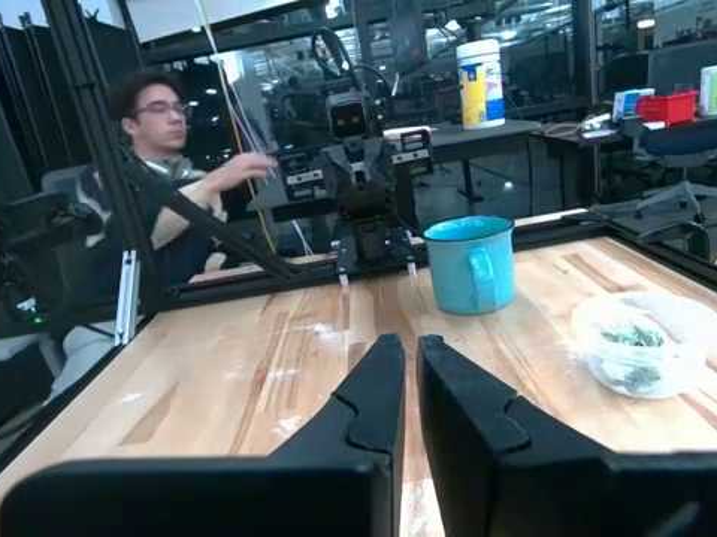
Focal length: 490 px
(1) Looking at this photo, is pixel (33, 455) or pixel (596, 357) farther from where the picture was taken?
Solution: pixel (33, 455)
(2) How far is pixel (226, 425) away from pixel (223, 413)?
Solution: 0.9 in
(3) What is the distance between the camera and pixel (635, 66)?
Solution: 101.7 in
(4) How much distance lies between pixel (713, 70) and pixel (635, 66), point to point?
Solution: 23.5 in
